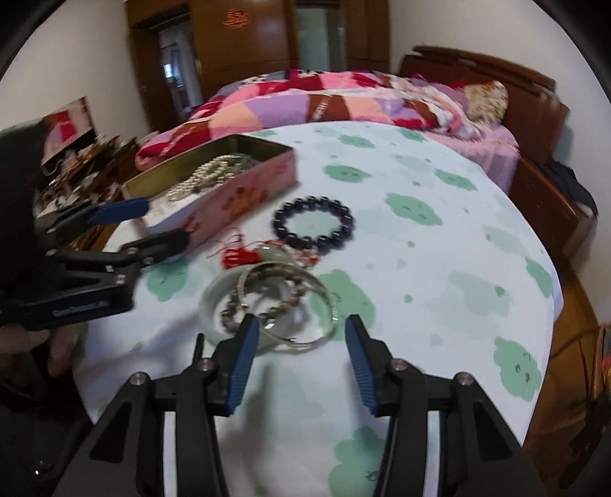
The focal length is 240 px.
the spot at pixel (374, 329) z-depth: 6 in.
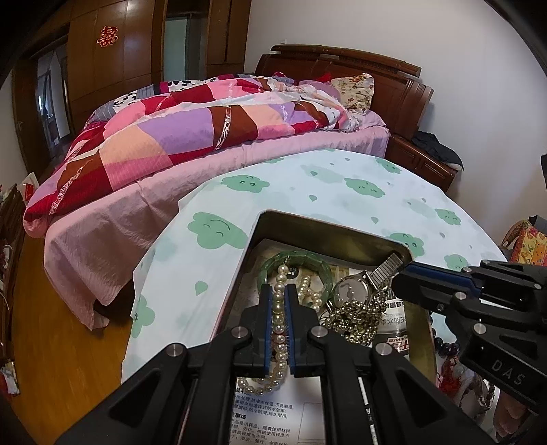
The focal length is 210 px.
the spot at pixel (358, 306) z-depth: 6 in.
